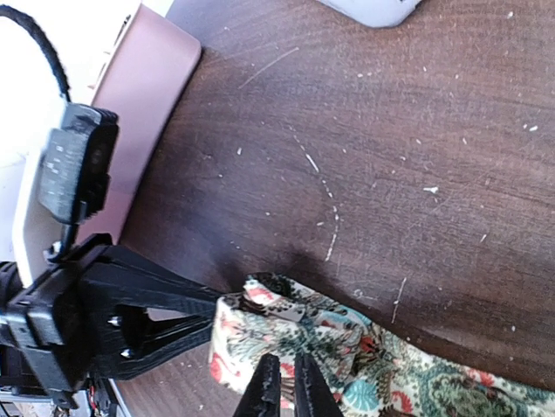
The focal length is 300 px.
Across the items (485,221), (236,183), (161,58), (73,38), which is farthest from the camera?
(73,38)

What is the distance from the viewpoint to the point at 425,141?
10.8cm

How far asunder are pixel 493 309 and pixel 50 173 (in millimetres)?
181

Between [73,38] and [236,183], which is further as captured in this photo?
[73,38]

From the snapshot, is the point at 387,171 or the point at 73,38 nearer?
the point at 387,171

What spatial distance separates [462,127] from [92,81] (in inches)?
18.72

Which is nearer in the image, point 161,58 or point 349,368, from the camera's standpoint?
point 349,368

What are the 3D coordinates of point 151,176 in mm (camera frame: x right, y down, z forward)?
(-127, -32, 279)

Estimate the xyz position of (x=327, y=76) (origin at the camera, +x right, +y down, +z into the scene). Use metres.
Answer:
(0.027, -0.072, 0.149)

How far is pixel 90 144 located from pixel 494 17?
0.188 meters

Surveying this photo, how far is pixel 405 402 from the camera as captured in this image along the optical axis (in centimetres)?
9.0

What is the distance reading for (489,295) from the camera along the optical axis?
8.0 centimetres

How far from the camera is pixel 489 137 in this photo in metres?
0.089

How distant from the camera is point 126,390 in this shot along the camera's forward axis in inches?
10.00

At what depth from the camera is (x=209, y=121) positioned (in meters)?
0.222

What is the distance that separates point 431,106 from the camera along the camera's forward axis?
108 millimetres

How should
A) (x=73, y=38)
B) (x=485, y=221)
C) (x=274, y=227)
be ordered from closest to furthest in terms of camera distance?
(x=485, y=221)
(x=274, y=227)
(x=73, y=38)

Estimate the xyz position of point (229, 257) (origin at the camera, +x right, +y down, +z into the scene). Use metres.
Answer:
(-0.028, 0.029, 0.172)

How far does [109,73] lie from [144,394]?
0.291 m

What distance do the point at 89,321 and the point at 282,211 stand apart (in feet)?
0.371

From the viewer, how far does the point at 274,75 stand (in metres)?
0.181

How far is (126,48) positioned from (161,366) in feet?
0.877

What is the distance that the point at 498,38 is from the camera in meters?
0.088
